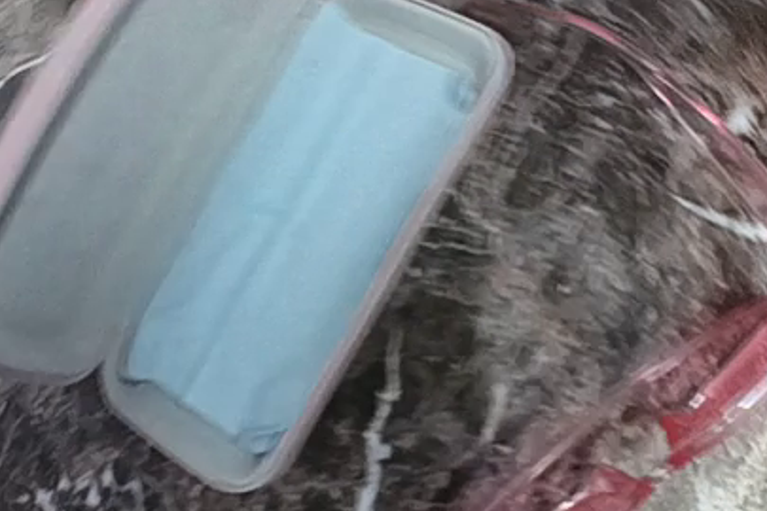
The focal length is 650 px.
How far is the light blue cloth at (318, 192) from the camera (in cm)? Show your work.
True span ≈ 13.4 cm
Opposite edges: (194, 410), (400, 50)
Apparent span = √((400 − 194)² + (410 − 50)²) = 415 px
Depth = focal length × true span / apparent span = 650 × 13.4 / 415 = 21.0 cm
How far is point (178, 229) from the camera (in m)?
0.19
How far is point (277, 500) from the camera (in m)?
0.19
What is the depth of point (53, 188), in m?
0.16
